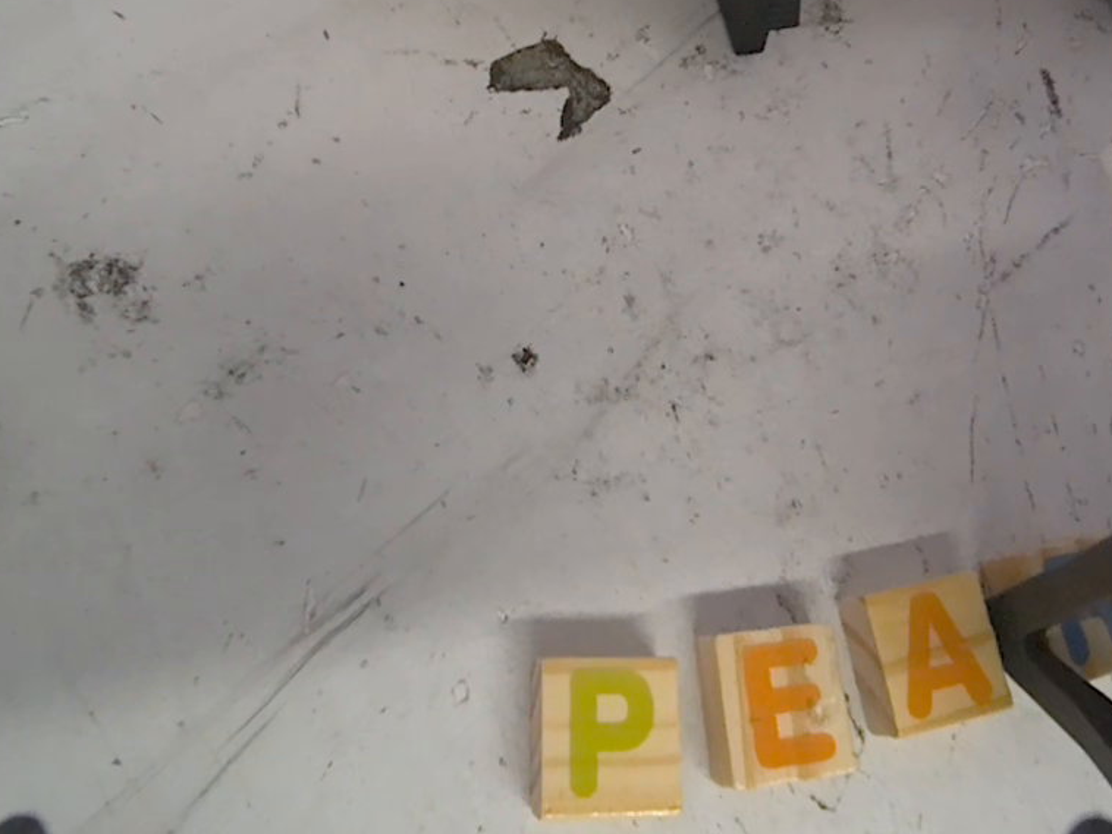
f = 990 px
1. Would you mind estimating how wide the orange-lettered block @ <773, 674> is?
3.2 cm.
